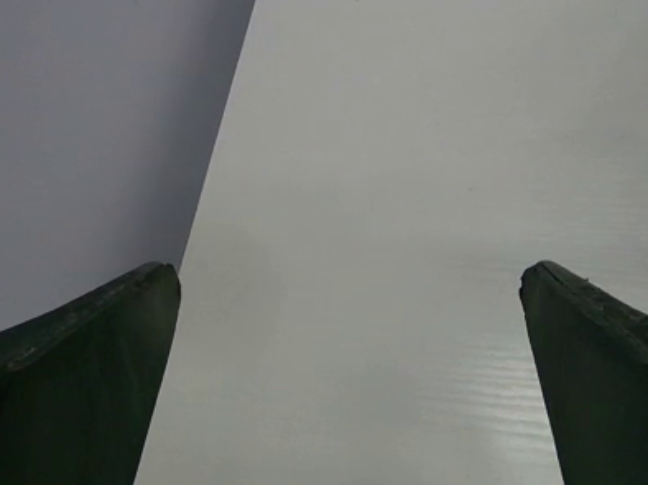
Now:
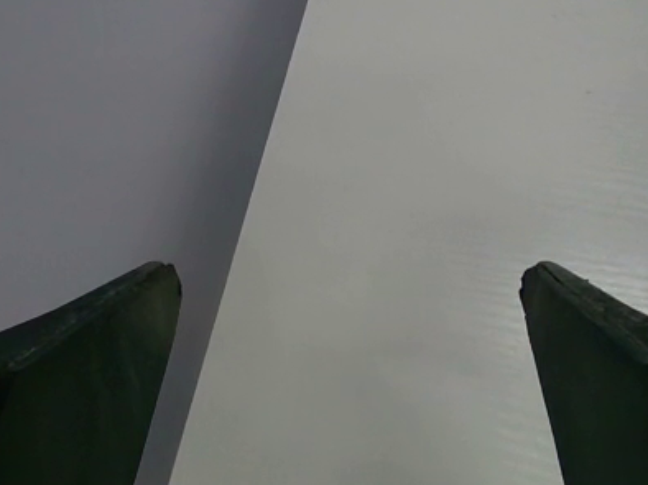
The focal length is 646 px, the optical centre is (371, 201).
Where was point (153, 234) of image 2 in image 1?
hidden
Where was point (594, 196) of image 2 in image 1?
[482, 286]
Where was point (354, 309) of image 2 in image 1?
[269, 412]
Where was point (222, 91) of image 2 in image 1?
[143, 209]
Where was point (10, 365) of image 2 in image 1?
on the gripper
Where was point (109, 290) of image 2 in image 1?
on the gripper
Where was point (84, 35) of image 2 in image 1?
[1, 166]
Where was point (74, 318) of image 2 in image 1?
on the gripper
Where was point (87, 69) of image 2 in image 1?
[5, 198]
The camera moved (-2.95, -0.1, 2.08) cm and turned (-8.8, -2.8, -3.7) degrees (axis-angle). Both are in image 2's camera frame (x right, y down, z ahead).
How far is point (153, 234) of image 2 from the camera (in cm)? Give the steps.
In image 1: hidden, so can't triangulate
Estimated depth: about 31.1 cm
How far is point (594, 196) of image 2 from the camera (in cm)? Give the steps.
In image 1: (482, 286)
Lens distortion: small
Without the rotation = (482, 286) rotated by (8.8, 2.8, 3.7) degrees = (511, 195)
Parallax in x = 511 - 594 = -83 px
Pixels from centre = 511 - 371 = 140 px
Depth = (focal length * move right - pixels from centre * move ahead) / parallax = (646 * (-2.95) - 140 * 2.08) / (-83) = (-1905.7 - 291.2) / (-83) = -2196.9 / (-83) = 26.5 cm
